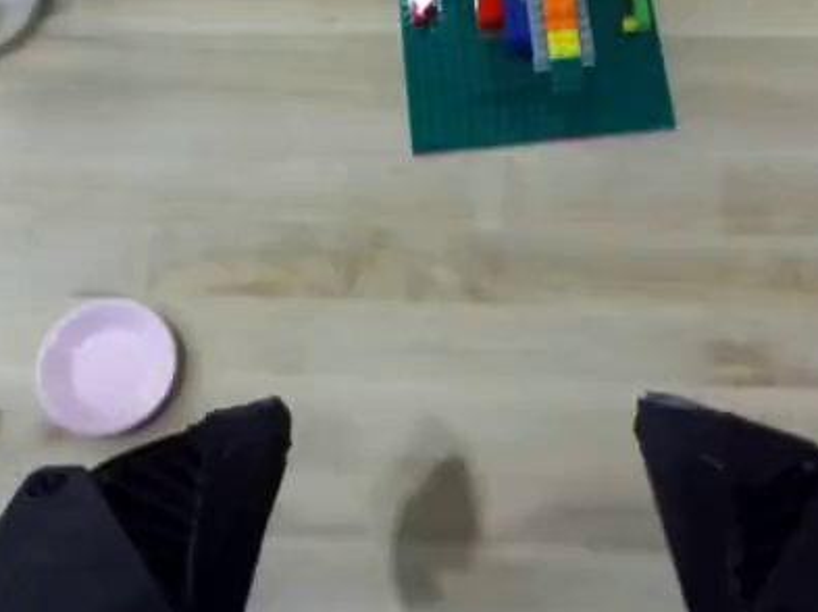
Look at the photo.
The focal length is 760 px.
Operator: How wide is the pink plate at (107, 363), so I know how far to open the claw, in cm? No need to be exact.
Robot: about 8 cm
